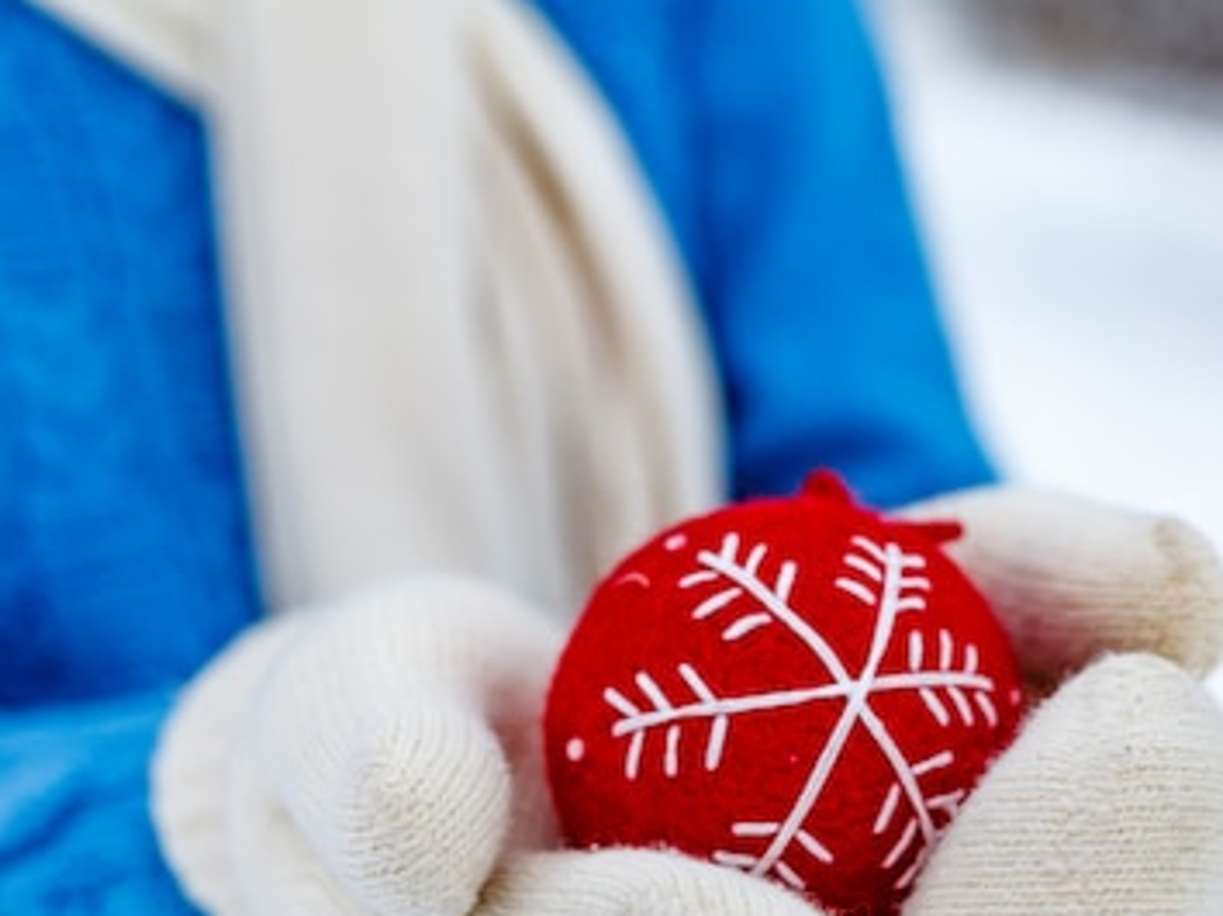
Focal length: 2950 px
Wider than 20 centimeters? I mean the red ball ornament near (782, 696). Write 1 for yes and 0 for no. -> 0
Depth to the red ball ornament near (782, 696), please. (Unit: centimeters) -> approx. 51.4 centimeters
